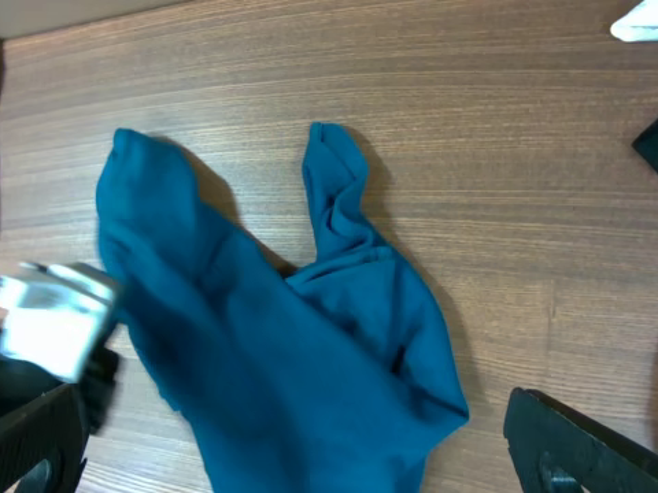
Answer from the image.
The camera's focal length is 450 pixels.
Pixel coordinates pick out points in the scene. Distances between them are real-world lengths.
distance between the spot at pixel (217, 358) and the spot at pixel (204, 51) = 31 centimetres.
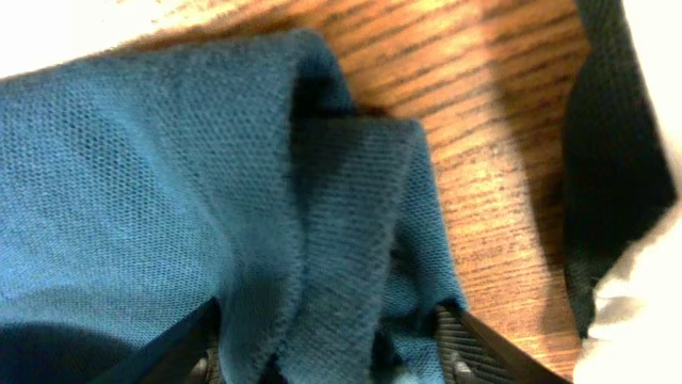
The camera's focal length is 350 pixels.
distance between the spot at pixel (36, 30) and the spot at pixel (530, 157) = 9 centimetres.
